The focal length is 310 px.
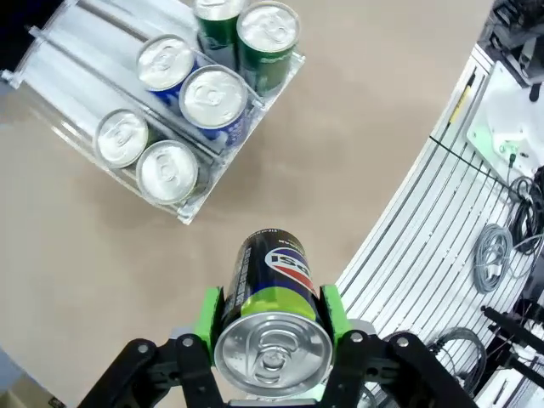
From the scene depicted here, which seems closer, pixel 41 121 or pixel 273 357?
pixel 273 357

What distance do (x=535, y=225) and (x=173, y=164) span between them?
2.516 feet

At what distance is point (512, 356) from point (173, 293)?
31.53 inches

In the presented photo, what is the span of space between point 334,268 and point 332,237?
41 millimetres

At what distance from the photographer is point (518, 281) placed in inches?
22.70

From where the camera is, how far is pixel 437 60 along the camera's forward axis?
1.254ft

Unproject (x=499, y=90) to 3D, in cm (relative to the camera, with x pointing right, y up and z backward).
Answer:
(51.1, 26.0, -51.9)

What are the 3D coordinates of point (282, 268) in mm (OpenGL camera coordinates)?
(5, -29, -143)

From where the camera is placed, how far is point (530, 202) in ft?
1.704

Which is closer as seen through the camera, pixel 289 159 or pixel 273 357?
pixel 273 357

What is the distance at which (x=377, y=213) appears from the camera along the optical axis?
1.273 ft

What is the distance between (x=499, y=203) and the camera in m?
0.553

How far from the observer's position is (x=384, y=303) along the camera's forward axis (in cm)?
54.0

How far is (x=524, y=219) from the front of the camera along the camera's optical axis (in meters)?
0.533

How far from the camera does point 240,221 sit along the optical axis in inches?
14.68

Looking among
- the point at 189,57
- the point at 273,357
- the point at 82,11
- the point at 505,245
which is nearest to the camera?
the point at 273,357

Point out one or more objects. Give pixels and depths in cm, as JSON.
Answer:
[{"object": "dispenser", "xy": [81, 64], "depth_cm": 33.3}]

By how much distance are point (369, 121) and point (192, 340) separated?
35.4 cm
